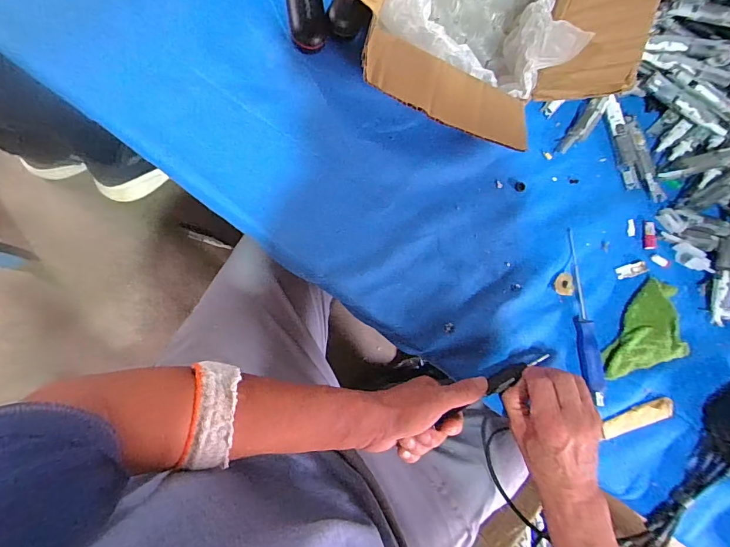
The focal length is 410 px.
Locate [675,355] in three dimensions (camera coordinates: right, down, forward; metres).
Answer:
(0.341, 0.090, 0.450)

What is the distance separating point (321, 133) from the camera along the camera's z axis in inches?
16.44

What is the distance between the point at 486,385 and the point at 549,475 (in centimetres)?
9.6

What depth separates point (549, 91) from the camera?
1.148 ft

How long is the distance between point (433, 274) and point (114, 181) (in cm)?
60.3

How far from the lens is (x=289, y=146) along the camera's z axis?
0.41 metres

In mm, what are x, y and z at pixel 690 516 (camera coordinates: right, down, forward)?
(352, 263, 443)

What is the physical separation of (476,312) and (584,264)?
0.452ft

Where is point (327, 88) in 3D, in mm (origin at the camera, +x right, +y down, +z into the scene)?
(-39, -191, 423)

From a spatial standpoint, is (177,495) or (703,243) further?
(703,243)

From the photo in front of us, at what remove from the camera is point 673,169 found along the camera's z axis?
1.574ft

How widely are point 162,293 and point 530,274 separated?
32.55 inches

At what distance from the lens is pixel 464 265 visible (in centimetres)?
43.8

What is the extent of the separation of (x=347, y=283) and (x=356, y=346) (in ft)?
2.05

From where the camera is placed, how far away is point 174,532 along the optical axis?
24.2 cm

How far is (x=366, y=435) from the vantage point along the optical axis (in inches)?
13.98

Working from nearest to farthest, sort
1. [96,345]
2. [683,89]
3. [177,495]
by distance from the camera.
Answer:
[177,495] < [683,89] < [96,345]

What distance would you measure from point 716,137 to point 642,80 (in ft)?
0.35

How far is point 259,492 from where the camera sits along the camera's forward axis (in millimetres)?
350

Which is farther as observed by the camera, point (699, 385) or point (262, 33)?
point (699, 385)

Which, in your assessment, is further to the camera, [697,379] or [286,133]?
[697,379]

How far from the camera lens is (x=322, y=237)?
1.362 ft

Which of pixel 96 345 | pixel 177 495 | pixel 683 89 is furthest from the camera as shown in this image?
pixel 96 345
